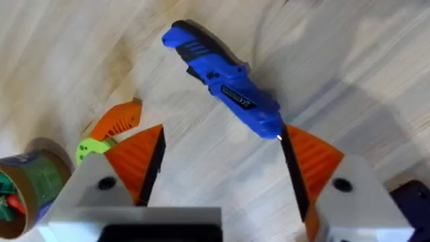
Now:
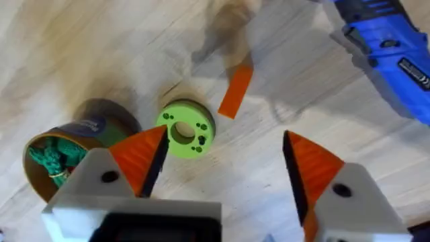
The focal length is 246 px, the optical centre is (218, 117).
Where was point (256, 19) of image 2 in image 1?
[137, 66]
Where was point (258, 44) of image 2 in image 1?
[141, 84]
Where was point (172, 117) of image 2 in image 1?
[86, 148]
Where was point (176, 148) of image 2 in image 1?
hidden
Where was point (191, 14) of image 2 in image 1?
[94, 67]
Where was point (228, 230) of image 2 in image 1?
out of view
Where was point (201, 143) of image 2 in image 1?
hidden
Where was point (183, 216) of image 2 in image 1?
on the gripper
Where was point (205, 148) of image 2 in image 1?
hidden
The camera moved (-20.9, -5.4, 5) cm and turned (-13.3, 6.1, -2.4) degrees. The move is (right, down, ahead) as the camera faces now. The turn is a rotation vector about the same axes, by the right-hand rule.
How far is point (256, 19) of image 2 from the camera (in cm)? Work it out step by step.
In image 1: (137, 66)
Lens distortion: small
Corrected for the turn = (137, 66) rotated by (13.3, -6.1, 2.4) degrees = (102, -6)
Parallax in x = 102 - 256 = -154 px
Pixels from centre = 102 - 218 = -116 px
Depth = (focal length * move right - pixels from centre * move ahead) / parallax = (246 * (-20.9) - (-116) * 5) / (-154) = (-5141.4 - (-580)) / (-154) = -4561.4 / (-154) = 29.6 cm
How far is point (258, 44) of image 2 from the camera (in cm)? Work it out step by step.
In image 1: (141, 84)
Lens distortion: small
Corrected for the turn = (141, 84) rotated by (13.3, -6.1, 2.4) degrees = (108, 16)
Parallax in x = 108 - 258 = -150 px
Pixels from centre = 108 - 218 = -110 px
Depth = (focal length * move right - pixels from centre * move ahead) / parallax = (246 * (-20.9) - (-110) * 5) / (-150) = (-5141.4 - (-550)) / (-150) = -4591.4 / (-150) = 30.6 cm
